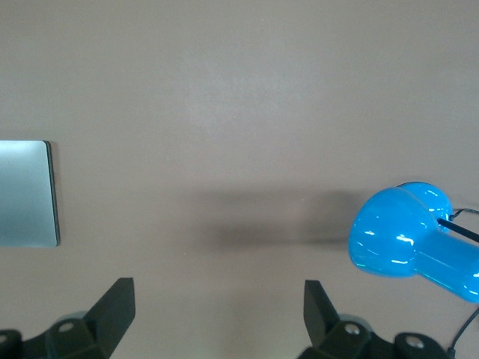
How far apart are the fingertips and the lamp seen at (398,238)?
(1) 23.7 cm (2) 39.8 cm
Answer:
1
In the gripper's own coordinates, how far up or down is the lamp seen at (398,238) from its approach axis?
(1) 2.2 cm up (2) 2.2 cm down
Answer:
2
